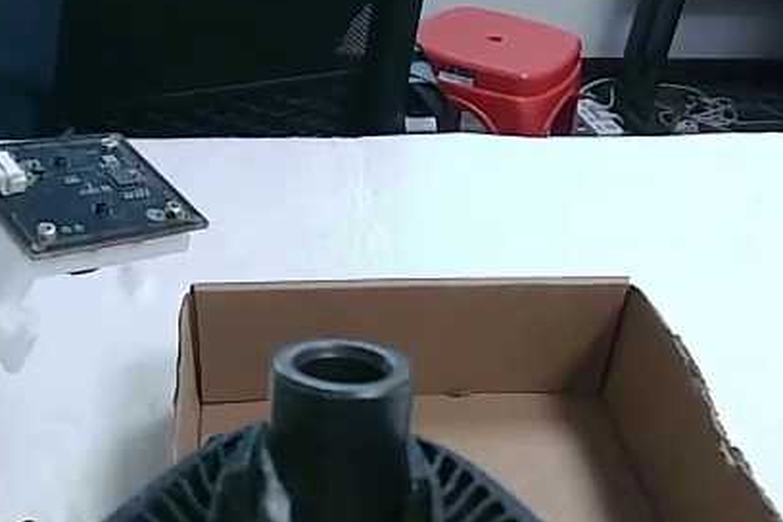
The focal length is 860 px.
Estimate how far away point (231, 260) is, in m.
0.365
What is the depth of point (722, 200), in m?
0.424
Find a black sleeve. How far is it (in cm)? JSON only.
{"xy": [340, 425], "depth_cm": 11.3}
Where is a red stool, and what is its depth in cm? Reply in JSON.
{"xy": [496, 66], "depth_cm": 122.2}
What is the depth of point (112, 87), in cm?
59.0
